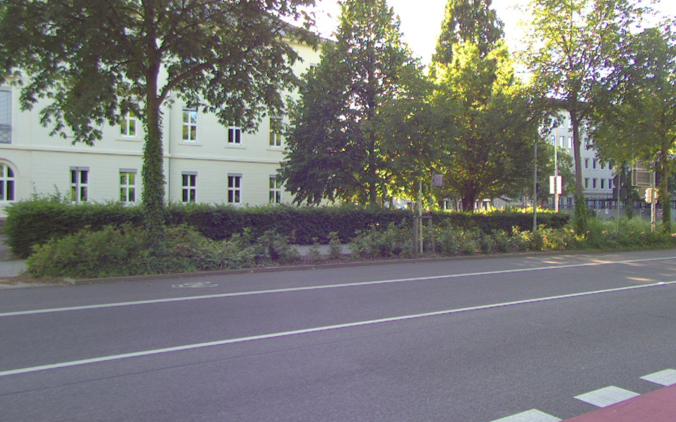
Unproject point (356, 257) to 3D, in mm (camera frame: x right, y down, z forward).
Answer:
(523, 1286, 14693)

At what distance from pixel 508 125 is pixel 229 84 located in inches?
527

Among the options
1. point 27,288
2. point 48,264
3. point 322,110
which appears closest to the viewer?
point 27,288

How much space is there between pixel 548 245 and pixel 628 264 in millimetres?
6124

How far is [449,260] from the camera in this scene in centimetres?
1481

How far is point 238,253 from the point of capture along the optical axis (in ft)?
43.6

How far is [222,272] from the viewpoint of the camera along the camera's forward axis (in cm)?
1184

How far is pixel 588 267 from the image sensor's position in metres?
12.7

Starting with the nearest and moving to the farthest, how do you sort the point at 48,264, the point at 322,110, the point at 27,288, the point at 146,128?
the point at 27,288 < the point at 48,264 < the point at 146,128 < the point at 322,110

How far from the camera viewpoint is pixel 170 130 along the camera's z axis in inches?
1282

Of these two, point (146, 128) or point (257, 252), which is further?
point (257, 252)

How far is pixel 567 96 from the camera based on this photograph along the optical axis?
2004 centimetres

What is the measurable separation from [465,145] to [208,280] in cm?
2035

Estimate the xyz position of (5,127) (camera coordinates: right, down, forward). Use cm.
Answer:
(-1823, -441, 2791)

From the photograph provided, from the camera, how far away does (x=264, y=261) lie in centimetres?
1363

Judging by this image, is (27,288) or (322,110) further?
(322,110)

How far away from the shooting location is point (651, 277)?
1080 centimetres

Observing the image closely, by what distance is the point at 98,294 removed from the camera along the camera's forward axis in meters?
8.82

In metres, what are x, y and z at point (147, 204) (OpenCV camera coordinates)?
(-4.66, -0.16, 12.47)

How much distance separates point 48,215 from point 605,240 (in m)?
20.9

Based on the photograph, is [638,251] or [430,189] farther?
[430,189]

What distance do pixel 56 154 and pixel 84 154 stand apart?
4.66 ft

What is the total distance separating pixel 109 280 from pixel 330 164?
15.5m
